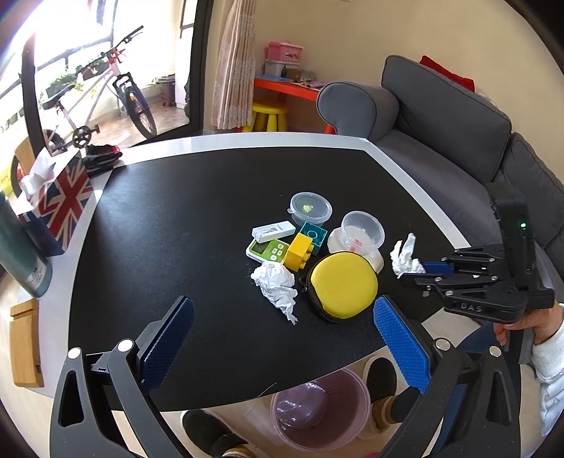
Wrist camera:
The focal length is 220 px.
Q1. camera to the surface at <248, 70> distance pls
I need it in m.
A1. Around 0.997 m.

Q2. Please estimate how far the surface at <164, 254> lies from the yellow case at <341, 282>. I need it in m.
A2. Around 0.210 m.

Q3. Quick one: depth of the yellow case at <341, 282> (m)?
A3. Around 0.212 m.

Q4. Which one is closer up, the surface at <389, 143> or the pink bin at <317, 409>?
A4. The pink bin at <317, 409>.

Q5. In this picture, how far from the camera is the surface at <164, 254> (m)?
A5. Around 0.239 m.

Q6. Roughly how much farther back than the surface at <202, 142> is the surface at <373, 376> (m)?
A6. Around 0.085 m.

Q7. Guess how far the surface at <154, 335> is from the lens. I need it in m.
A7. Around 0.072 m.

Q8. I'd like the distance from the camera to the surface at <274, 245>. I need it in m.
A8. Around 0.266 m.

